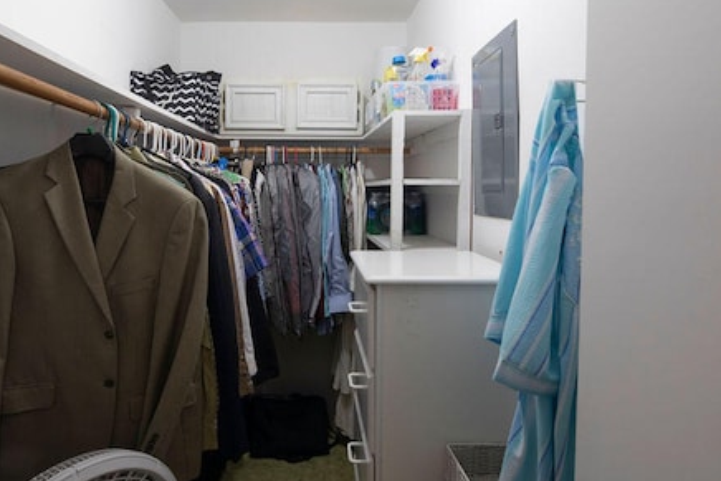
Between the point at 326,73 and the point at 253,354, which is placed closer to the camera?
the point at 253,354

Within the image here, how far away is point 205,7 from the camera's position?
2.71 metres

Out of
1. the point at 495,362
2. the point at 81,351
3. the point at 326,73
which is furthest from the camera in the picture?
the point at 326,73

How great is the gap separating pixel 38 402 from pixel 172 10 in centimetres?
249

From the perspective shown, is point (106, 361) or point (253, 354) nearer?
point (106, 361)

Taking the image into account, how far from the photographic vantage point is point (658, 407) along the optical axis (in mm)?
470

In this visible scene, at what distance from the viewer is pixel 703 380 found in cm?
42

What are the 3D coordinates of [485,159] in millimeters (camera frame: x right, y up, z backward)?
(454, 302, -1808)

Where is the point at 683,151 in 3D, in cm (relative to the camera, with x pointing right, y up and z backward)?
(28, 8, -44)

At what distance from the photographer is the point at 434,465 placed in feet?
4.01

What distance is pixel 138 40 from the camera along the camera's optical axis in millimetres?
2285

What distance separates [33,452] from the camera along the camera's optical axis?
1034 mm

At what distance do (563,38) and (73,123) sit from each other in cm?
150

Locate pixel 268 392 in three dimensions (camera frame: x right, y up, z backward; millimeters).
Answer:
(-597, -972, -2974)

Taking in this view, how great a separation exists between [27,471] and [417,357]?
3.17 ft

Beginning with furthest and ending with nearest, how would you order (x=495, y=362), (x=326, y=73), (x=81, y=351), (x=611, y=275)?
(x=326, y=73) > (x=495, y=362) > (x=81, y=351) > (x=611, y=275)

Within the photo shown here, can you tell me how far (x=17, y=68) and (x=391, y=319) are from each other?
107cm

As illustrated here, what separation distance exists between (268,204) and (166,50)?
1.16 meters

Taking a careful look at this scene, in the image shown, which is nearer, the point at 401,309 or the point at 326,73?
the point at 401,309

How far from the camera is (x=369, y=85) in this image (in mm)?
3046

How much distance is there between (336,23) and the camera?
119 inches

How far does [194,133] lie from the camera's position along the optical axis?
2441 millimetres

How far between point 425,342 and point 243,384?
0.56 metres
